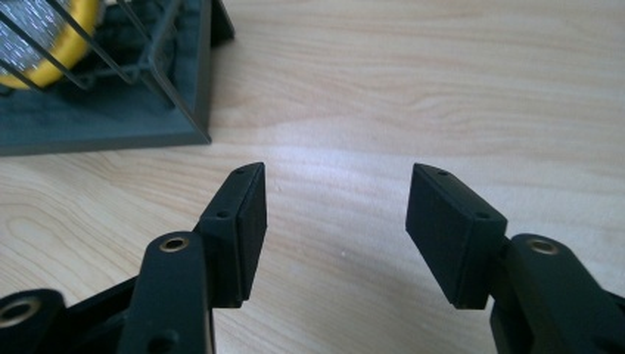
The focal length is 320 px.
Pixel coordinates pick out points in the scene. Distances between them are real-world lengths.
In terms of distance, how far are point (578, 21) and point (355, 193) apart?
161mm

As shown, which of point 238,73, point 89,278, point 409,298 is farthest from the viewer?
point 238,73

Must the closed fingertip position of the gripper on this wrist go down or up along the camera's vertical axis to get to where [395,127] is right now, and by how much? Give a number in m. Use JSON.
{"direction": "up", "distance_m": 0.035}

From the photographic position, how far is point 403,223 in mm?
145

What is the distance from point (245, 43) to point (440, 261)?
0.199 meters

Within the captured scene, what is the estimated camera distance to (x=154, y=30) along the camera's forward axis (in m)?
0.159

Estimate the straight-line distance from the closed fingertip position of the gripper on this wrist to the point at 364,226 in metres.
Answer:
0.042

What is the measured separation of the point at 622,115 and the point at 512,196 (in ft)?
0.221

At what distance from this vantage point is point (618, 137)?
0.144m

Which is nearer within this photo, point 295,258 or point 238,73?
point 295,258

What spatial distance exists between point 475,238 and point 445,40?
157 mm

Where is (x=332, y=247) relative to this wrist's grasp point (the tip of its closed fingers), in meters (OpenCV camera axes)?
(0.001, 0.023, 0.035)

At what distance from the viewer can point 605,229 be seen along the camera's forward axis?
0.129m

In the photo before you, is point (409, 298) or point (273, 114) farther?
point (273, 114)

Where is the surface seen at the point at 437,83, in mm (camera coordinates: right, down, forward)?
(70, -52, 177)

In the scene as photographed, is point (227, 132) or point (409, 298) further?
point (227, 132)

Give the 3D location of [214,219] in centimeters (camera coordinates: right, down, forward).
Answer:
(-2.2, 0.9, 7.4)

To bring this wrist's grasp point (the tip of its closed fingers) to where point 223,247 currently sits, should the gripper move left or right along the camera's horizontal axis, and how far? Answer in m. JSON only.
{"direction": "left", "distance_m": 0.030}

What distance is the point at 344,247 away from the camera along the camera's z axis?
0.478 feet

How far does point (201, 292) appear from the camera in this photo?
56 millimetres

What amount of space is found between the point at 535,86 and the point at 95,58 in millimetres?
227

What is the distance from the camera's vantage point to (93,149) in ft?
0.659

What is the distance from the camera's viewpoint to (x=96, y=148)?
0.655ft

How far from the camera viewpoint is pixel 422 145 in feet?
0.529

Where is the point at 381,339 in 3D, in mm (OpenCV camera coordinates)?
(28, 64, 126)

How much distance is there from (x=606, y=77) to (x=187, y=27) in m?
0.222

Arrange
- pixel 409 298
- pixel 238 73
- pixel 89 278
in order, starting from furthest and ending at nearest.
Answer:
pixel 238 73 → pixel 89 278 → pixel 409 298
